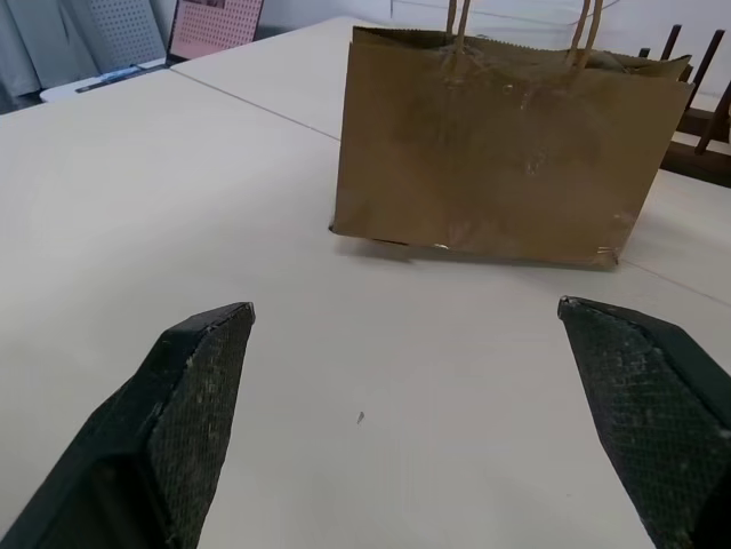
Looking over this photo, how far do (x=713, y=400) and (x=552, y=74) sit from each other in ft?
0.807

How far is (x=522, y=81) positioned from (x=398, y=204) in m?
0.103

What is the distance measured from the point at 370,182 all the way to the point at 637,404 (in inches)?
9.39

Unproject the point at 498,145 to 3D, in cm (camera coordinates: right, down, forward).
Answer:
(8.6, -7.9, 27.9)

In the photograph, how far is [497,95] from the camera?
26.6 centimetres

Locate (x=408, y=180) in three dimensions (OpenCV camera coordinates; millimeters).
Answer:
(31, -60, 292)

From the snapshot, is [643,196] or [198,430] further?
[643,196]

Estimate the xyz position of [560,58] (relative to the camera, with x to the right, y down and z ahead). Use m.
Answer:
(0.114, -0.122, 0.255)

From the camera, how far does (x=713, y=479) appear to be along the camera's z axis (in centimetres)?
5.9

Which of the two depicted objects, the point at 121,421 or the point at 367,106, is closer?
the point at 121,421

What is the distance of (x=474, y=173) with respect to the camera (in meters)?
0.288

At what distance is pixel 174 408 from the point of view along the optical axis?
0.063 metres

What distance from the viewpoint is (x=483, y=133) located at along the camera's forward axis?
0.276 meters

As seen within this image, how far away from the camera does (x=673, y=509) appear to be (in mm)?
66

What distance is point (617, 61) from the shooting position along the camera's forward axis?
261 mm

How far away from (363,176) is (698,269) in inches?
9.50

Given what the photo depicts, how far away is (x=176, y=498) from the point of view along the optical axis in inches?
2.50

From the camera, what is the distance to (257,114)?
512mm

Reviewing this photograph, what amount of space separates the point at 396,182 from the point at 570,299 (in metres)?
0.204

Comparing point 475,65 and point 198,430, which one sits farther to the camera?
point 475,65

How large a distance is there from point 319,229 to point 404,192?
0.082 metres
